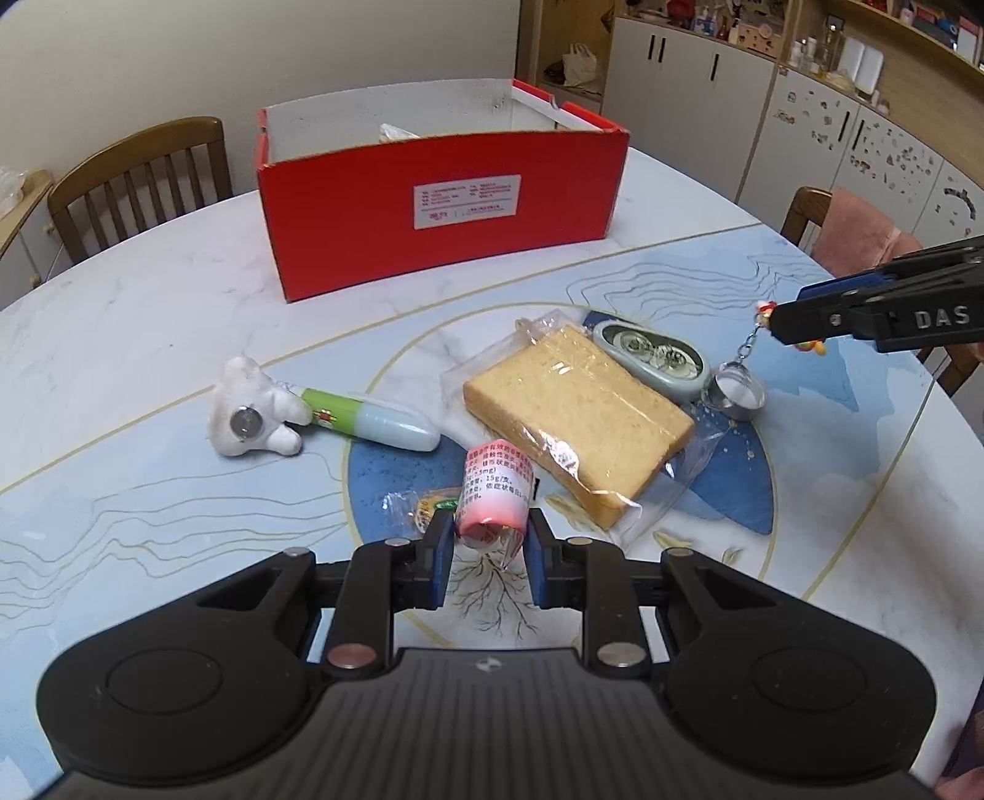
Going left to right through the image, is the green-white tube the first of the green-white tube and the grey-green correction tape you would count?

yes

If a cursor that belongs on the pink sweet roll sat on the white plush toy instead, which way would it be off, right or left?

left

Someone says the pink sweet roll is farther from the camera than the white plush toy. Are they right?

no

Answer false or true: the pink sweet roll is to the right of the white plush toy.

true

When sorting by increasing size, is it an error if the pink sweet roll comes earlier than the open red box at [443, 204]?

no

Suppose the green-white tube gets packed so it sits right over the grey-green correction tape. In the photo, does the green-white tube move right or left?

right

